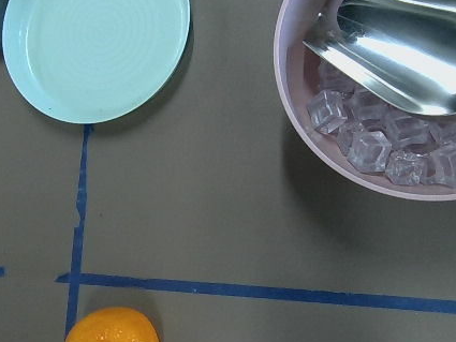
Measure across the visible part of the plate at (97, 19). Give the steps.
True span ≈ 18.2 cm
Edge pixels: (3, 25), (188, 25)
Span in the image = 188 − 3 = 185 px
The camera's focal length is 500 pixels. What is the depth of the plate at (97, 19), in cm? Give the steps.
Depth = focal length × true span / span in the image = 500 × 18.2 / 185 = 49.2 cm
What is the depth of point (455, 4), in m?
0.329
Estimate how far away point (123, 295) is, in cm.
43.8
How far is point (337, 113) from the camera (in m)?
0.366
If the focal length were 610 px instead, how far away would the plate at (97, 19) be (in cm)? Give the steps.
Depth = focal length × true span / span in the image = 610 × 18.2 / 185 = 60.0 cm
